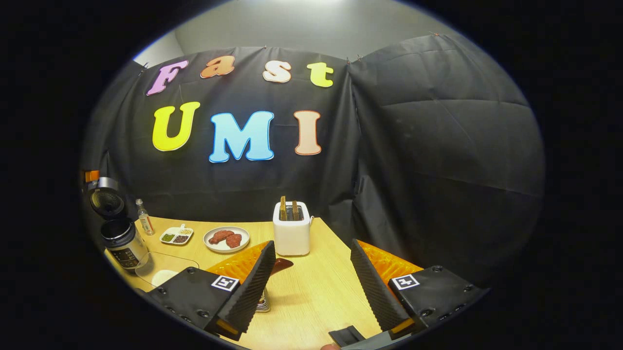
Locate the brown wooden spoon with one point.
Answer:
[282,265]

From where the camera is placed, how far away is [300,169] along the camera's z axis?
926 millimetres

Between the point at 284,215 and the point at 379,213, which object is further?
the point at 379,213

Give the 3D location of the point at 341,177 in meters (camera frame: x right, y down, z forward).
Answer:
(0.187, -0.011, 0.993)

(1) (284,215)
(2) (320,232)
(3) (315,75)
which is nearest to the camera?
(1) (284,215)

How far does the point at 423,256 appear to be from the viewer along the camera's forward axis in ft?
1.809

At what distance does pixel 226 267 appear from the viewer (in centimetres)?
8.2

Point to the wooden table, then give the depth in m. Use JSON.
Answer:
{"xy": [317, 291], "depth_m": 0.320}

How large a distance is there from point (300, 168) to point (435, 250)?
3.014ft

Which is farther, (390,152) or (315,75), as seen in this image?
(315,75)

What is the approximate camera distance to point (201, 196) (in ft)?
2.286

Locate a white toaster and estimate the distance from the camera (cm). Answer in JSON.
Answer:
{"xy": [292, 233], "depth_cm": 46.7}

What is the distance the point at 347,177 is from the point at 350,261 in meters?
0.635

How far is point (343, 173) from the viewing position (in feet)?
3.244

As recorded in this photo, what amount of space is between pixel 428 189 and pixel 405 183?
5.16 inches

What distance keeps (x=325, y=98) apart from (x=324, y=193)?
74.7cm

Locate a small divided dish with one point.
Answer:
(175, 236)

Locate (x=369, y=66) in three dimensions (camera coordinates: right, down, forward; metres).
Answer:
(0.407, -0.926, 0.787)

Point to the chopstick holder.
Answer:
(264, 302)

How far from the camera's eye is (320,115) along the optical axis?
0.943 metres

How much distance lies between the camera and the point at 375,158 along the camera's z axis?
854 mm

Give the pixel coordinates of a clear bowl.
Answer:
(165, 271)

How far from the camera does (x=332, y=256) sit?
0.488 metres
